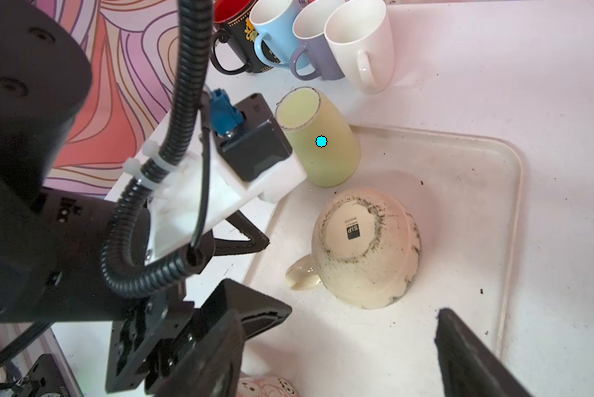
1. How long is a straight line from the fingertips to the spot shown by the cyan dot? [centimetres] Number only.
22.6
